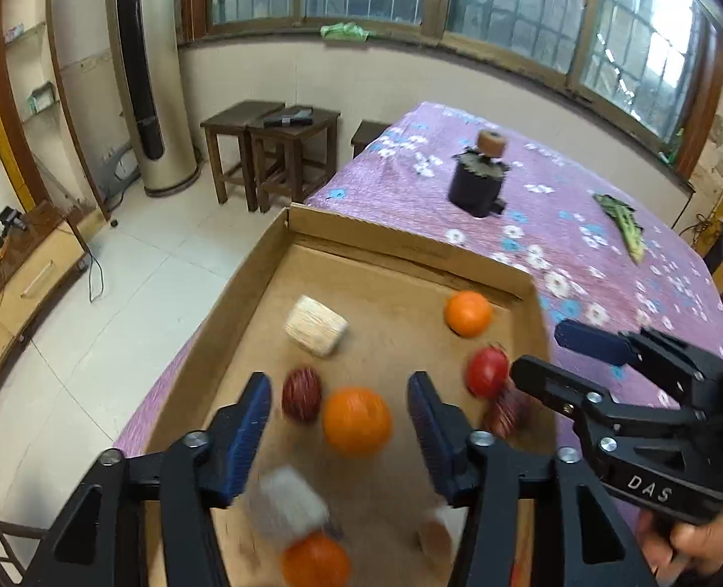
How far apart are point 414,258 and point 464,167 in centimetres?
14.6

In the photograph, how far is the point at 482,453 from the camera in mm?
71

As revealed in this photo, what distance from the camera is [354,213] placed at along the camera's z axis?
0.926 ft

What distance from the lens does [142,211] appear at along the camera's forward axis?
4.558 feet

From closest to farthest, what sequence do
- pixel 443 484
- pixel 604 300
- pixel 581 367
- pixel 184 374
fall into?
pixel 443 484, pixel 184 374, pixel 581 367, pixel 604 300

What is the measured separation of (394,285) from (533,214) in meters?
0.253

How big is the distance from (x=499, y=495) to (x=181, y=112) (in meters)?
1.905

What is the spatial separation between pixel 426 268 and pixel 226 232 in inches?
52.15

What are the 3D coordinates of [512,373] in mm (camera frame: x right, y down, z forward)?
(74, 38, 135)

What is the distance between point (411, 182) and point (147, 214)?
64.68 inches

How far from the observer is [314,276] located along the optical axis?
0.736ft

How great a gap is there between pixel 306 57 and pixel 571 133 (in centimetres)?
118.7

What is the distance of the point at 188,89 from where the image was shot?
4.350ft

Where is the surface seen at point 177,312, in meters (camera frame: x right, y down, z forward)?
(-0.707, 0.071, 1.044)

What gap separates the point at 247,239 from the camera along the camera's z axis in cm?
132.8

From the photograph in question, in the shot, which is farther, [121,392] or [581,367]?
[121,392]

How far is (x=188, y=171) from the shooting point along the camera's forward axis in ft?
5.014

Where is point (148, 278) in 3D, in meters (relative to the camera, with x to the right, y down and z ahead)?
(-0.923, -0.069, 1.122)

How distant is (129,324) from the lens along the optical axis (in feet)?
3.187

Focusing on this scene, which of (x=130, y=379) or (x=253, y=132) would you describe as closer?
(x=130, y=379)

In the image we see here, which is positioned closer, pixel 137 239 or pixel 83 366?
pixel 83 366

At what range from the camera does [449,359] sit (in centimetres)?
20.2

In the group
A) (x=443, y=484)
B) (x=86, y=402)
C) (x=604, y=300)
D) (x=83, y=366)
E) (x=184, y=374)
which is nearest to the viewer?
(x=443, y=484)
